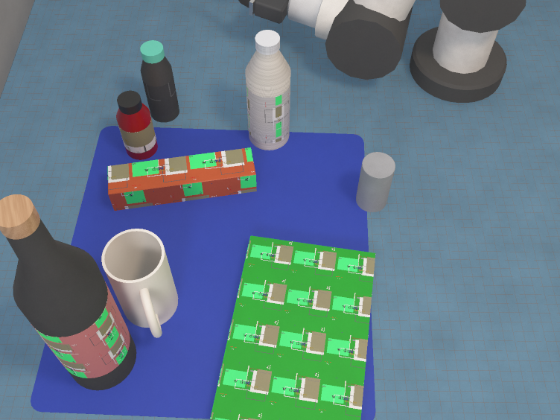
### What's the camera's distance to the cylinder at column 374, row 182?
786 millimetres

### Does the bottle at column 158, row 83 lie beyond 1000 millimetres of the camera? Reply YES or NO.
NO

### Which one's nearer, the spot at pixel column 207, row 362 or the spot at pixel column 196, row 56?
the spot at pixel column 207, row 362

### which is nearer, the spot at pixel column 336, row 129 or the mug at column 137, row 263
the mug at column 137, row 263

### closer to camera: the spot at pixel column 57, row 53 or the spot at pixel column 49, row 367?
the spot at pixel column 49, row 367

### Checking: how far is the spot at pixel column 454, row 129 from my camera right now?
923 millimetres

### Let me know the depth of the spot at pixel column 473, row 12.
829 millimetres

